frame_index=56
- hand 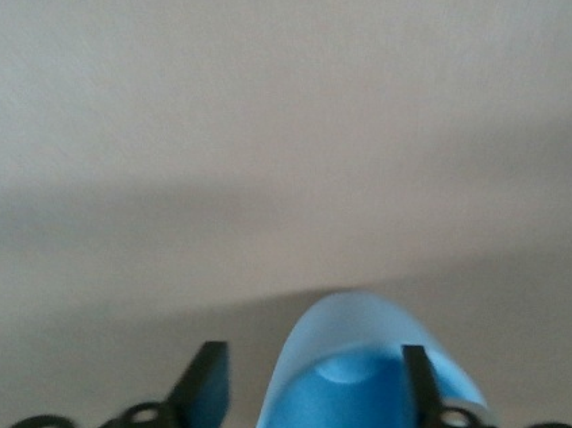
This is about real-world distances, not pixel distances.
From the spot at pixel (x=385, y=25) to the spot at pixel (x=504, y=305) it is 15.2 cm.
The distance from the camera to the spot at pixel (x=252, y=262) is 26.2 cm.
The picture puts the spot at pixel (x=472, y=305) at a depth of 26.0 cm.
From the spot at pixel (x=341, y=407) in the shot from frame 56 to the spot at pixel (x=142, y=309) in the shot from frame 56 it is 10.9 cm.
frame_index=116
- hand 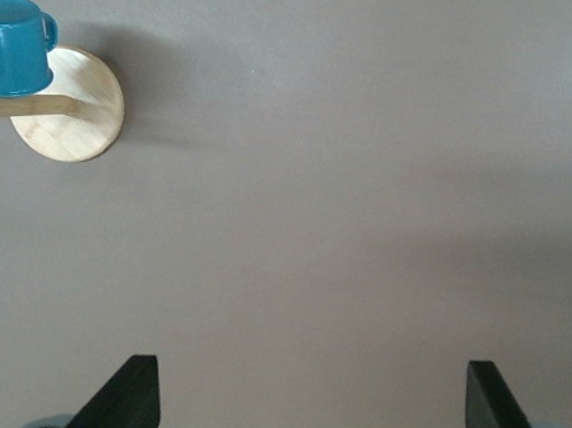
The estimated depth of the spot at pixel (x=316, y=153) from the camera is 60.7 cm.
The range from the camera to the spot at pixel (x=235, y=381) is 68.3 cm.
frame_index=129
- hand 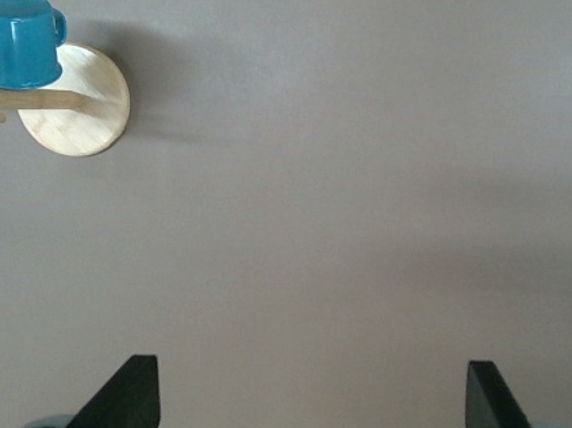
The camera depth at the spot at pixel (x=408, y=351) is 65.5 cm.
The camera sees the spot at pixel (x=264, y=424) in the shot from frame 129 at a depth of 70.1 cm.
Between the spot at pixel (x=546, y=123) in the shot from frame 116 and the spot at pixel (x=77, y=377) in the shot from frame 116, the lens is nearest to the spot at pixel (x=546, y=123) in the shot from frame 116.
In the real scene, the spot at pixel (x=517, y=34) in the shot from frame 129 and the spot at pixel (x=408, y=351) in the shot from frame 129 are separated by 40.5 cm, point to point.
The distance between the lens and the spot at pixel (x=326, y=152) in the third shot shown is 61.8 cm.
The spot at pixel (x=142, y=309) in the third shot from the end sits 27.2 cm from the camera.
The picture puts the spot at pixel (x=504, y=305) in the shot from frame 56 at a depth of 25.9 cm.
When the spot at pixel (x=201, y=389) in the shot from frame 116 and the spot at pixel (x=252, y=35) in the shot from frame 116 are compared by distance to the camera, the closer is the spot at pixel (x=252, y=35) in the shot from frame 116.
